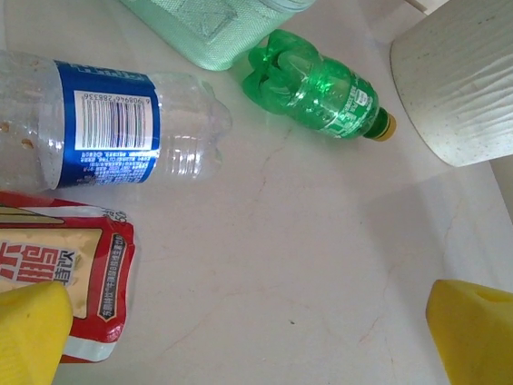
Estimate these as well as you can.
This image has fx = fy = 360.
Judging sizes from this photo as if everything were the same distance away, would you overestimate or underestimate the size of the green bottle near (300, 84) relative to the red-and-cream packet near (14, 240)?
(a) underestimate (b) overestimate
a
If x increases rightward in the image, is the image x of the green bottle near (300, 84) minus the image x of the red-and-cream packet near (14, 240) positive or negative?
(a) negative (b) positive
b
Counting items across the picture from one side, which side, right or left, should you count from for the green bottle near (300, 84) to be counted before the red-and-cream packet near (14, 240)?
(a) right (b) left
a
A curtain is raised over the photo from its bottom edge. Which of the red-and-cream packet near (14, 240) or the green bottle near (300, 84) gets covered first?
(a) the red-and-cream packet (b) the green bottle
a
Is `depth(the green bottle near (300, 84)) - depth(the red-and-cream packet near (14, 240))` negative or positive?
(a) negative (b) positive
b
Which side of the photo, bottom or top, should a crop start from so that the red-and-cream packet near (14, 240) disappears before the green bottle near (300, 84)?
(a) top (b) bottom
b
